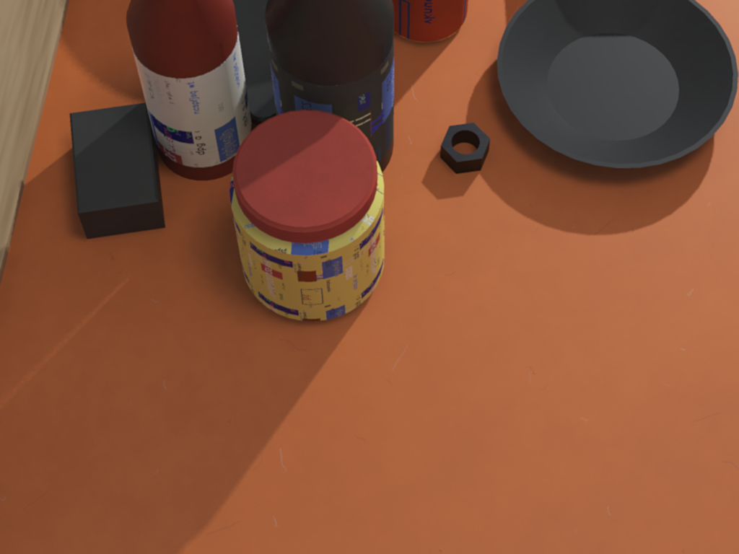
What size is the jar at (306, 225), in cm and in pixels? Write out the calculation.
Actual size ≈ 12.0 cm
Endpoints: (305, 109), (308, 320)
Size in the image = √((308 − 305)² + (320 − 109)²) = 211 px
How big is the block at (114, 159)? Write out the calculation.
Actual size ≈ 7.5 cm
Endpoints: (108, 107), (123, 233)
Size in the image = √((123 − 108)² + (233 − 107)²) = 127 px
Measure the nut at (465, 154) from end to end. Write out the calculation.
Actual size ≈ 2.9 cm
Endpoints: (465, 123), (465, 172)
Size in the image = 172 − 123 = 49 px
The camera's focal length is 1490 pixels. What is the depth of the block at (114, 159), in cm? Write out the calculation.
Distance from the camera = focal length × actual size / size in the image = 1490 × 7.5 / 127 = 88.0 cm
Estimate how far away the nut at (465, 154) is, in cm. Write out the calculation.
Distance from the camera = focal length × actual size / size in the image = 1490 × 2.9 / 49 = 88.2 cm
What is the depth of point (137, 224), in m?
0.86
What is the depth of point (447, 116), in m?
0.90
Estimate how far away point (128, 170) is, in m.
0.85
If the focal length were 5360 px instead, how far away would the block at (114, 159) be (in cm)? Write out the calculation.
Distance from the camera = focal length × actual size / size in the image = 5360 × 7.5 / 127 = 316.5 cm
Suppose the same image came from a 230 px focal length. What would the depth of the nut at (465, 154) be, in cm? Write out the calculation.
Distance from the camera = focal length × actual size / size in the image = 230 × 2.9 / 49 = 13.6 cm
